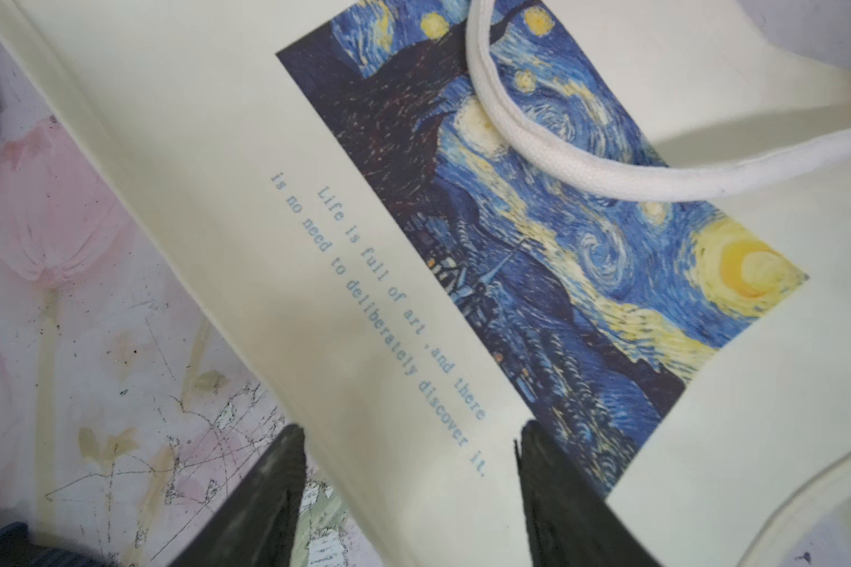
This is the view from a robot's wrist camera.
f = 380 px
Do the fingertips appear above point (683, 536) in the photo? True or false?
True.
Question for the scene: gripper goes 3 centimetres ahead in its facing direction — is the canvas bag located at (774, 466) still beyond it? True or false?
True.
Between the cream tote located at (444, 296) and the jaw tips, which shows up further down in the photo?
The jaw tips.
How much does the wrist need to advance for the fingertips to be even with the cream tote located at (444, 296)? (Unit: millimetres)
94
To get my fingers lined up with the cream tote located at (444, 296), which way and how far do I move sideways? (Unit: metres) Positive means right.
+0.016
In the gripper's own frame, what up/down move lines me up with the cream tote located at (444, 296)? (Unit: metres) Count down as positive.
+0.025
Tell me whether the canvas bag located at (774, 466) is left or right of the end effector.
right
